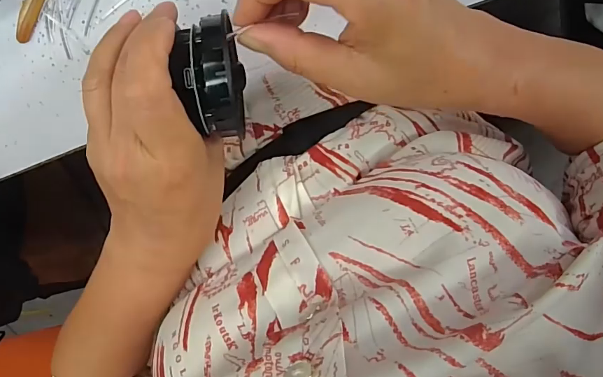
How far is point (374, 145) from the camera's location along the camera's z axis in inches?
10.83

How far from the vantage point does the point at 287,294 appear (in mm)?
214

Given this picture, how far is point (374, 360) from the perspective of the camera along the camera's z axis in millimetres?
158

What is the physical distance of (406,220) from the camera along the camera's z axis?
20.4 cm

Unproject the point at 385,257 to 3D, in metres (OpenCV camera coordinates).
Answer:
(0.040, 0.033, 0.200)

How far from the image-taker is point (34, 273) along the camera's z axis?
61.9cm

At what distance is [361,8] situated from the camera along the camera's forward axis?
0.15m

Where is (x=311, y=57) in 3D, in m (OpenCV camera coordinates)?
(0.006, -0.057, 0.183)

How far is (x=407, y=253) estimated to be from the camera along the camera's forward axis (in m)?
0.20

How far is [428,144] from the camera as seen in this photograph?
27.3cm

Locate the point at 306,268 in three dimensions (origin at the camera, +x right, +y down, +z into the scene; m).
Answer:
(0.004, 0.040, 0.216)

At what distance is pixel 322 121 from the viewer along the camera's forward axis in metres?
0.30
